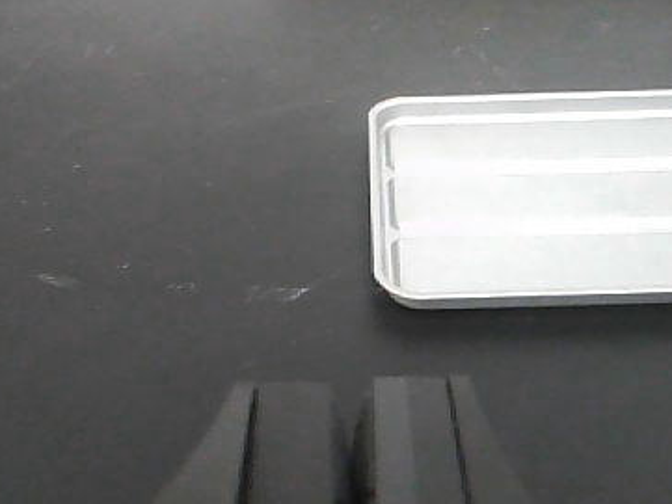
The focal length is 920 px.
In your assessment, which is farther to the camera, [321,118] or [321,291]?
[321,118]

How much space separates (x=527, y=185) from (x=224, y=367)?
0.522 feet

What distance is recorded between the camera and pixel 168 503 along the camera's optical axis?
90 mm

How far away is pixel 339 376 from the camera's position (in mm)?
314

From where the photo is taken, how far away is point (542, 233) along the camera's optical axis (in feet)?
1.206

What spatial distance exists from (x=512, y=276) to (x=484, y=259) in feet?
0.047

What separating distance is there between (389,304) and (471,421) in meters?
0.236

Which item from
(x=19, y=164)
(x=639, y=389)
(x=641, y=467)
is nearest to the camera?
(x=641, y=467)

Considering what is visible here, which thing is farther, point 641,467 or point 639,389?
point 639,389

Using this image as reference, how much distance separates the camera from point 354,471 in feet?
0.329

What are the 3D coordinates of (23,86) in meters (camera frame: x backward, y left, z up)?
(-0.487, 0.166, 0.088)

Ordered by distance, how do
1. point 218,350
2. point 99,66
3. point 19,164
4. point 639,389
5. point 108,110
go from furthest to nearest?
point 99,66 > point 108,110 > point 19,164 > point 218,350 > point 639,389

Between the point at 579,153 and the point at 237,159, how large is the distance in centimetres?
15.7

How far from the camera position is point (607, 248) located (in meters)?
0.358

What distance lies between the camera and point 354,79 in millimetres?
481

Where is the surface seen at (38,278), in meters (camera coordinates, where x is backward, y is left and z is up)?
(-0.360, 0.116, -0.010)

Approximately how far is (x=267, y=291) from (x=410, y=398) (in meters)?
0.241

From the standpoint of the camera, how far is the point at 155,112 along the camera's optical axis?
461 millimetres

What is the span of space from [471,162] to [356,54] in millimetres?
128

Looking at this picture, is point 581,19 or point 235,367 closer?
point 235,367

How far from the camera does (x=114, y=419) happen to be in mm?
303

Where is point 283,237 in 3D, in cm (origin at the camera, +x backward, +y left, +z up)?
(-37.5, 2.1, 0.6)

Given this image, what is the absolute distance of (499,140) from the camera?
423mm
